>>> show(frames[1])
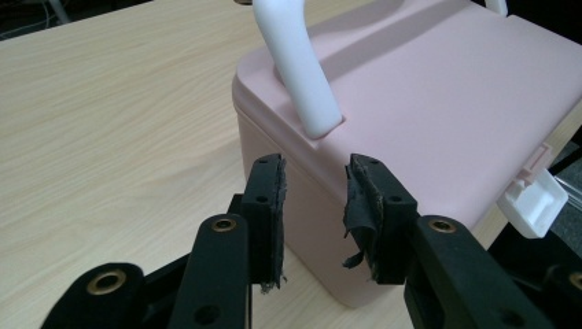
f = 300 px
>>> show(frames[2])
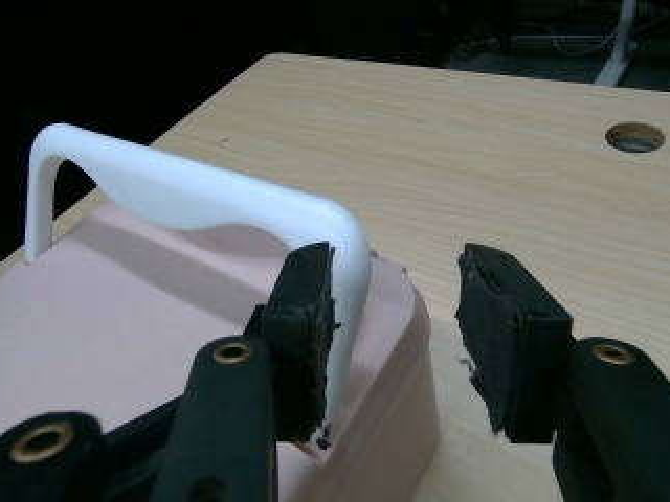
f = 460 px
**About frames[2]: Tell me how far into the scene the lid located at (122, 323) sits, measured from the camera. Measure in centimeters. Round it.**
Approximately 20 centimetres

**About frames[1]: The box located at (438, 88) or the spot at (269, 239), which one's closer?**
The spot at (269, 239)

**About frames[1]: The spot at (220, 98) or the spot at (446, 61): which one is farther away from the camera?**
The spot at (220, 98)

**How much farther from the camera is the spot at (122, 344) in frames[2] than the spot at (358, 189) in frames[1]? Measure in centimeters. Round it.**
10 centimetres

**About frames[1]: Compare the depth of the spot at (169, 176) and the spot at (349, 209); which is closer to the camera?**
The spot at (349, 209)

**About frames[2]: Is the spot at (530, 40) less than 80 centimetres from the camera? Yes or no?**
No

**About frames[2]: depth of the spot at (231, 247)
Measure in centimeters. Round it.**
Approximately 21 centimetres

